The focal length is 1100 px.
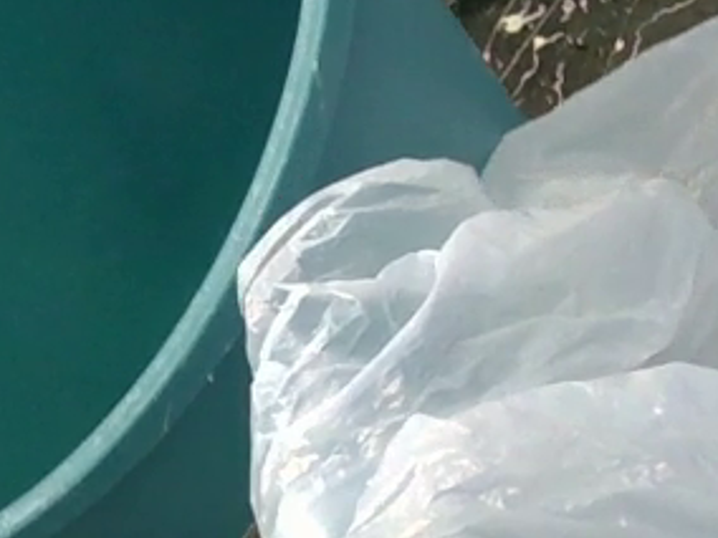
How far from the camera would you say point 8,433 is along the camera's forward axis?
14.69 inches

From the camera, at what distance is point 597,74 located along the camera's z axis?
498 mm

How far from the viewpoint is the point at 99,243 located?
0.433 meters

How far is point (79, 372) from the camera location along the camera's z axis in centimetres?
41.4

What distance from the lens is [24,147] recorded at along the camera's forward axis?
411 millimetres

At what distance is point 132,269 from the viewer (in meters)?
0.441

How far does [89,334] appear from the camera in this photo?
0.424 meters

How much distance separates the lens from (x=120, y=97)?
417mm
